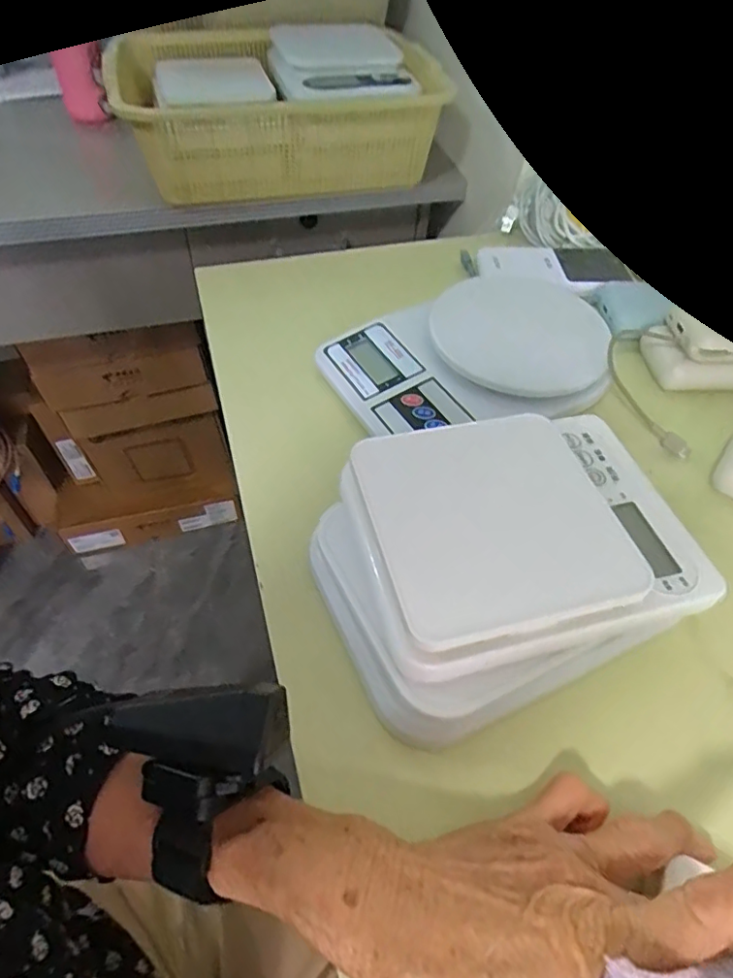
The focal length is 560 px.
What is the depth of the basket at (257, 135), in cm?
66.2
